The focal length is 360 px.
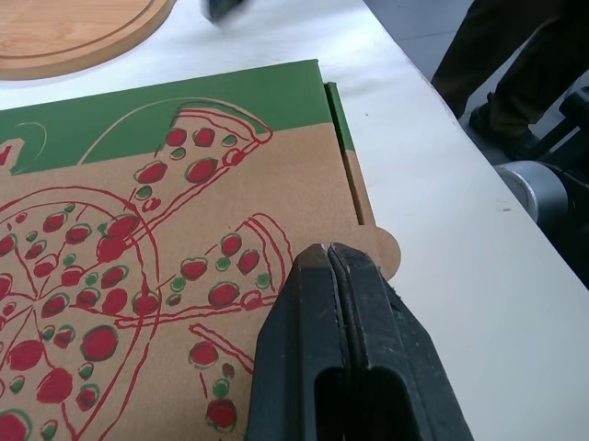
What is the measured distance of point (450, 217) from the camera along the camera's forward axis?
154 millimetres

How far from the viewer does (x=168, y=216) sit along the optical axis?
0.12m

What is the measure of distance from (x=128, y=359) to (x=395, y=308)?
7.4cm

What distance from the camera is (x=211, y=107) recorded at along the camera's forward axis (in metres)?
0.15

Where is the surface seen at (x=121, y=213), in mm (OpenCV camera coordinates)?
(-62, -3, 128)

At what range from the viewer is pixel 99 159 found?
0.477 feet

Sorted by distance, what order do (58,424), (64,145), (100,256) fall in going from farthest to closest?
(64,145) → (100,256) → (58,424)

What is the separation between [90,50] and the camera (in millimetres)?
233

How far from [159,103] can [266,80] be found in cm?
4.8

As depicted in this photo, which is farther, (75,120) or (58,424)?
(75,120)

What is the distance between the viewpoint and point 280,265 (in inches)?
4.20

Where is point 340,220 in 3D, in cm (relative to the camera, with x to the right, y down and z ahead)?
(1.4, 0.0, 11.2)

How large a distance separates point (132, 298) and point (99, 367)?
0.067 ft

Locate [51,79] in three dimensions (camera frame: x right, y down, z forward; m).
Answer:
(-0.156, -0.091, 0.228)

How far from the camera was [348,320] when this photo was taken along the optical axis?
65 mm

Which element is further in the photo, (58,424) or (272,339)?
(58,424)

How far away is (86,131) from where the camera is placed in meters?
0.16

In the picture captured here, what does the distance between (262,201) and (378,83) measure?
13.1 centimetres

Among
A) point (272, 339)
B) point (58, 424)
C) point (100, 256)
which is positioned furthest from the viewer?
point (100, 256)

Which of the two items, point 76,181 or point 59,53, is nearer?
point 76,181

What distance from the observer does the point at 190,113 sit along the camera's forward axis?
15.3cm

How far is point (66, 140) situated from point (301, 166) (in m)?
0.11

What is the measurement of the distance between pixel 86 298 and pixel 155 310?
0.081 ft
